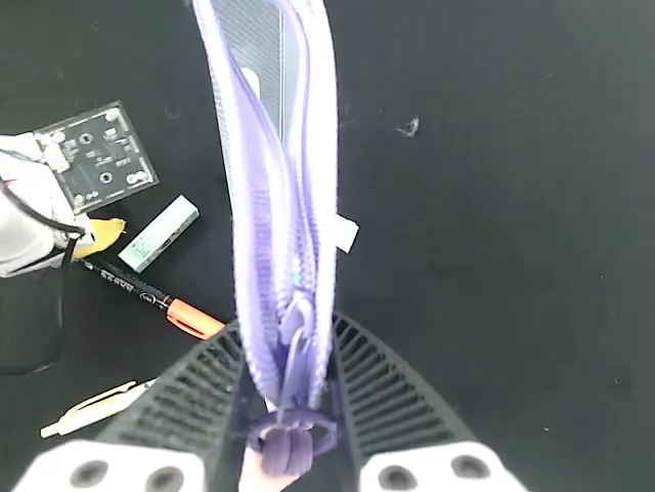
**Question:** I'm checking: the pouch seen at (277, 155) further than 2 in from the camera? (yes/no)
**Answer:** Yes.

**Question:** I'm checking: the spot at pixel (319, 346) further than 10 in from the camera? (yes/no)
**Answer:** No.

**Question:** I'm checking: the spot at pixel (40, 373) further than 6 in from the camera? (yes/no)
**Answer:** Yes.

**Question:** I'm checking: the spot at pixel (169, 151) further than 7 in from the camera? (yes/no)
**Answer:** Yes.

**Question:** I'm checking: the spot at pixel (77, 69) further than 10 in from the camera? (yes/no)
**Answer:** Yes.

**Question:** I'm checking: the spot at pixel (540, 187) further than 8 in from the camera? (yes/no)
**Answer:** Yes.

